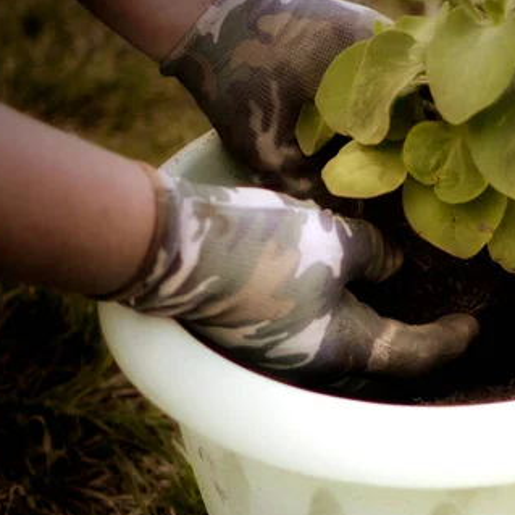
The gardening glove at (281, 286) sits 90.0 cm from the camera.
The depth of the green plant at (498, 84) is 87.9 cm.
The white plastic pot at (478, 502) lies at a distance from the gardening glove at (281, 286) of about 16.0 cm.
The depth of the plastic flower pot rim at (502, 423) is 83.7 cm.
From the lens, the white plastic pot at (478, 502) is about 86.2 cm away.
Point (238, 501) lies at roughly 93.0 cm from the camera.
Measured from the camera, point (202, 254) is 87.4 cm away.
